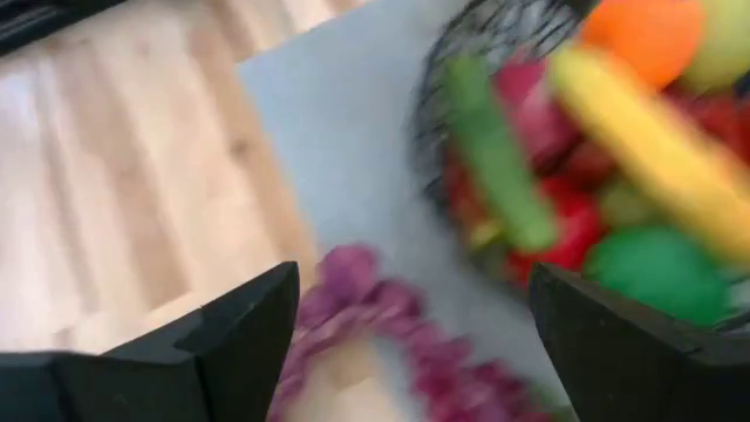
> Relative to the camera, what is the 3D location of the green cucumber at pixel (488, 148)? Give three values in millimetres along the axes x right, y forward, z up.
(80, 269, 46)
